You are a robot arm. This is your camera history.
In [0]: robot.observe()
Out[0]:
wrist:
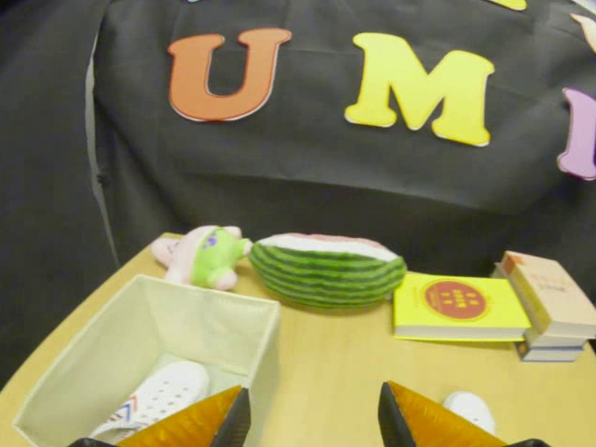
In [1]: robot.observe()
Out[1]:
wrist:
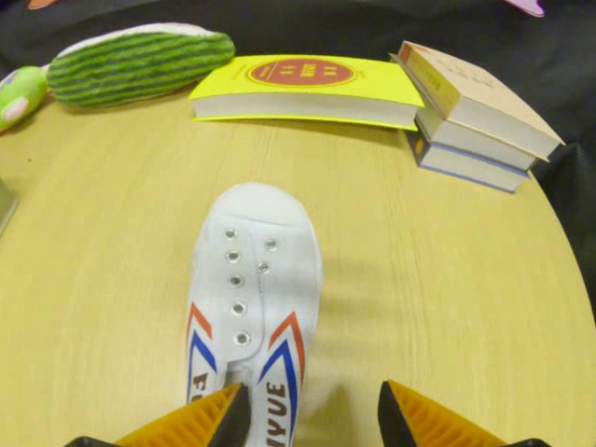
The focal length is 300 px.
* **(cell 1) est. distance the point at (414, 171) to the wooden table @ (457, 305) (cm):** 19
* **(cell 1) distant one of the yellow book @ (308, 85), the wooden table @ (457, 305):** yellow book
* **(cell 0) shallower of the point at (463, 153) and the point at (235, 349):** point at (235, 349)
